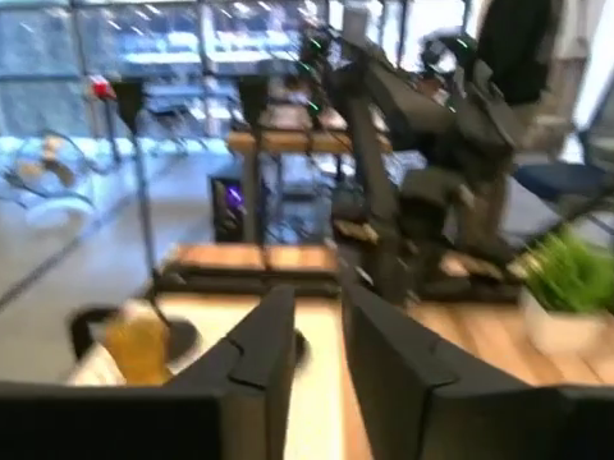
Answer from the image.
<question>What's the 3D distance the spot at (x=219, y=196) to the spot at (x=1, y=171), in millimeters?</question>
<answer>2213 millimeters</answer>
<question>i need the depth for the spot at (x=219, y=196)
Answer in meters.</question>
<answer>2.725 meters</answer>
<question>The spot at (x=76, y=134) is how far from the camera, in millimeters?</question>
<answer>4065 millimeters</answer>
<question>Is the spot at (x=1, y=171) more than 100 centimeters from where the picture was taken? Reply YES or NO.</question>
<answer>YES</answer>
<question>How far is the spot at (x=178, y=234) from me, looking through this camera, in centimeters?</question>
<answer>292.0 centimeters</answer>
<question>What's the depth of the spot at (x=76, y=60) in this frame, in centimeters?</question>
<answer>383.8 centimeters</answer>
